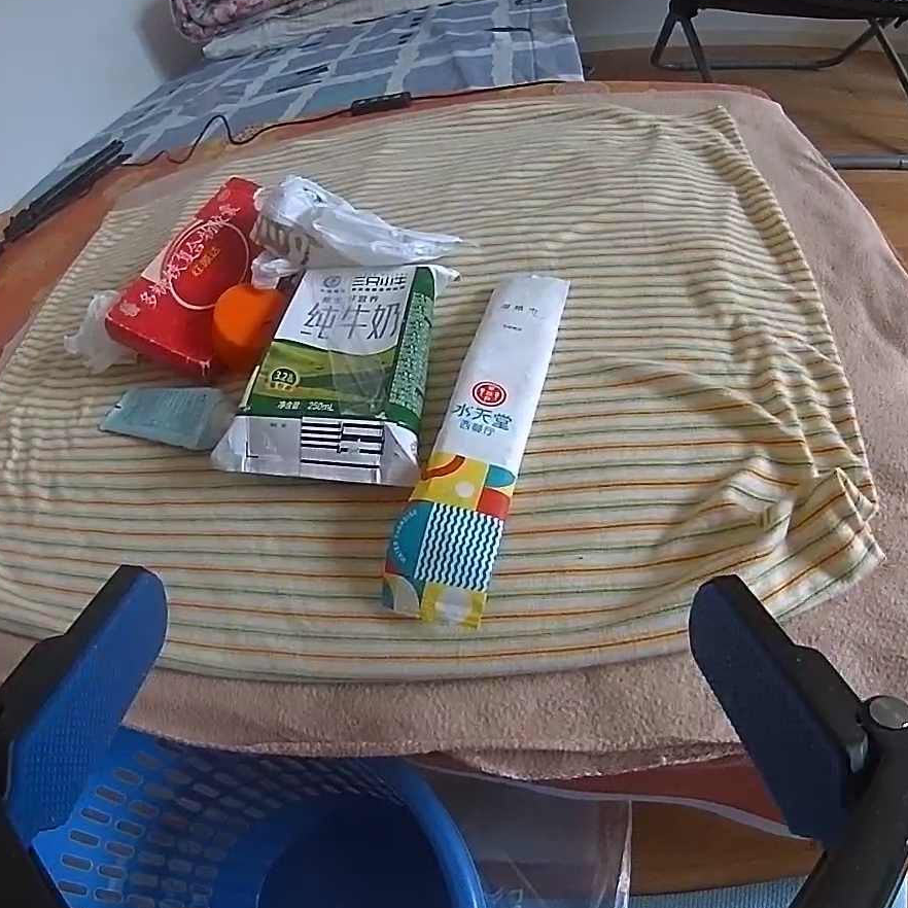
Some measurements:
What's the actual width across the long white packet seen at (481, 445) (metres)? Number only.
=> 0.036
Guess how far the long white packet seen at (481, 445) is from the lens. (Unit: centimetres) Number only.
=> 25.4
